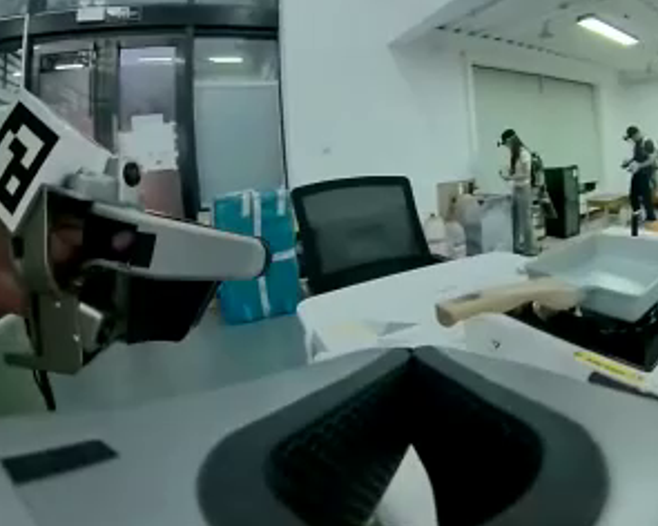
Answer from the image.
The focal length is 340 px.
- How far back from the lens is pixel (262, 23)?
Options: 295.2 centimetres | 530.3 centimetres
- 295.2 centimetres
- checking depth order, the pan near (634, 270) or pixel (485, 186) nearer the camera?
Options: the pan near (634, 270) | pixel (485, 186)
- the pan near (634, 270)
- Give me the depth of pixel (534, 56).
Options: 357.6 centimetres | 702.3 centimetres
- 357.6 centimetres
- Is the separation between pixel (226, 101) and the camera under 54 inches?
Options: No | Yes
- No
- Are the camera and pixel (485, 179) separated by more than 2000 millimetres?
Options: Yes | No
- Yes
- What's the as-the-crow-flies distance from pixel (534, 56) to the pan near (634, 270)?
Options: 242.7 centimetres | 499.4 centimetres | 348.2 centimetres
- 499.4 centimetres
